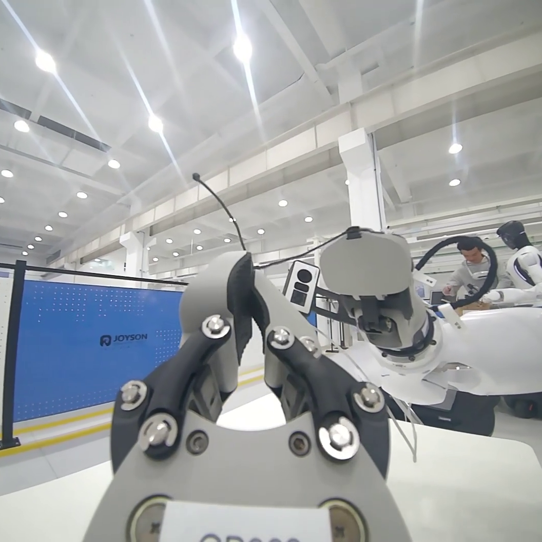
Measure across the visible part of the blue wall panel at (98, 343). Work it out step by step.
True span ≈ 90.8 cm
Edges: (94, 405), (103, 286)
Span in pixels = sqrt((103 - 94)^2 + (405 - 286)^2) = 119 px
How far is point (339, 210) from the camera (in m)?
5.563
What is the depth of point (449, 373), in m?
0.252
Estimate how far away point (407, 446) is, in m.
0.439
